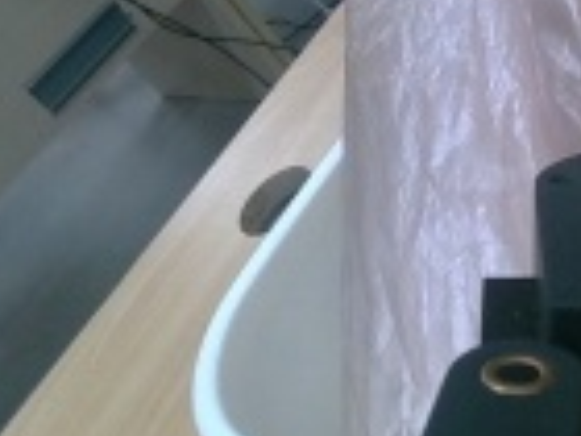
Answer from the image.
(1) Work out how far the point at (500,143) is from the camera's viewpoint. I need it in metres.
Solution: Depth: 0.136 metres.
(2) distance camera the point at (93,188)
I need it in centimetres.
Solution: Close to 219.8 centimetres.
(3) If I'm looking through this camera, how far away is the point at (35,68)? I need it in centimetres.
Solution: Its depth is about 160.2 centimetres.
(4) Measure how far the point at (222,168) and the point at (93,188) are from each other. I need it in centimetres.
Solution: It's about 165.4 centimetres.
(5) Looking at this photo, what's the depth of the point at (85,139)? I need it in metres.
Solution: 2.423 metres or so.
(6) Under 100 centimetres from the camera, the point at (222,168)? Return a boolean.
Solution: true
